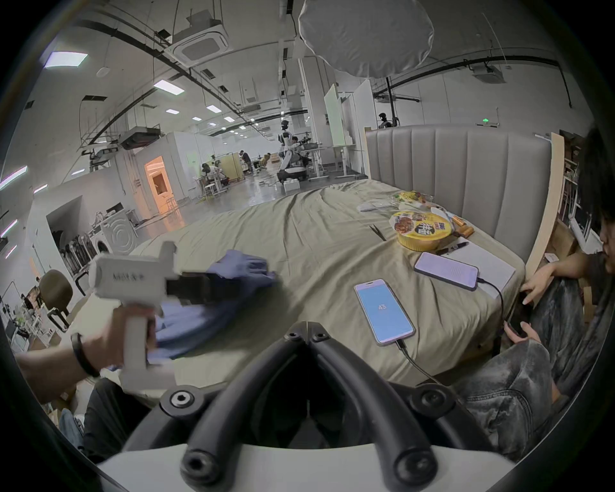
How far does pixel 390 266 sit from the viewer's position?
1.376 feet

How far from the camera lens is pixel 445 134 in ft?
1.54

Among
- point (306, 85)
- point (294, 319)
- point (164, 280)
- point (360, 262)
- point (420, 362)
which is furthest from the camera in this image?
point (306, 85)

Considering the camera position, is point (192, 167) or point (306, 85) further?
point (192, 167)

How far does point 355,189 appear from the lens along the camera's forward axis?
1.02 metres

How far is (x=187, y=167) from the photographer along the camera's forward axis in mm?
5805

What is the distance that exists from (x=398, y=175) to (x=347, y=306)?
83.6cm

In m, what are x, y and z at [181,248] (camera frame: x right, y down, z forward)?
(-0.632, 0.011, 0.772)

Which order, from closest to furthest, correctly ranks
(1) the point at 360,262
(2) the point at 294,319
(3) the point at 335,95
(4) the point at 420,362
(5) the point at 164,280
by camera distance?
1. (5) the point at 164,280
2. (4) the point at 420,362
3. (2) the point at 294,319
4. (1) the point at 360,262
5. (3) the point at 335,95

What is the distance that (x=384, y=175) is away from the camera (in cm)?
100.5

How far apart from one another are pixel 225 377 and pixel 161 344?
0.18 metres

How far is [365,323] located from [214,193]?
6355 millimetres

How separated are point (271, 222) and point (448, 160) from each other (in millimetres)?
800

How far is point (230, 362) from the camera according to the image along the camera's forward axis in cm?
26.7

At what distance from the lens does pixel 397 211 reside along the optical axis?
66.4 centimetres

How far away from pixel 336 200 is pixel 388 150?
1.451 feet

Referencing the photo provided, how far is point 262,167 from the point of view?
708.8 centimetres

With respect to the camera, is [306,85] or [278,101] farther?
[278,101]

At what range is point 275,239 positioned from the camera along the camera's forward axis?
2.147ft

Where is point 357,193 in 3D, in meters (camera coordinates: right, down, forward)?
(0.271, -0.286, 0.941)

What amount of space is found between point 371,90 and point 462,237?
8.861ft

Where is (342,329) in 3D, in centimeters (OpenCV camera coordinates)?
(6.3, 15.0, 30.3)

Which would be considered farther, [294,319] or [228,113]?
[228,113]
